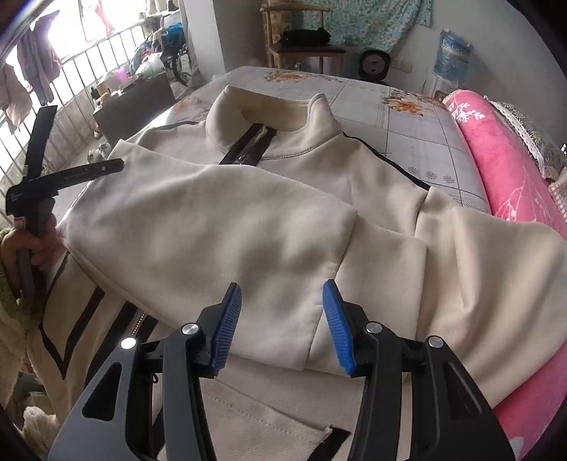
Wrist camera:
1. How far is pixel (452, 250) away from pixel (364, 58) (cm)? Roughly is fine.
156 centimetres
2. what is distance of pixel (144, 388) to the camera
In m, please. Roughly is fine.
0.05 metres
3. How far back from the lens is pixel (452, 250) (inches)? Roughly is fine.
5 inches
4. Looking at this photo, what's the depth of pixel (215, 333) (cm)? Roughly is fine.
7 centimetres
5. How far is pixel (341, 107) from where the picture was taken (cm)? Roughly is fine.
31 centimetres
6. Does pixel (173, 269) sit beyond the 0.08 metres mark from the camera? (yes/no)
Yes
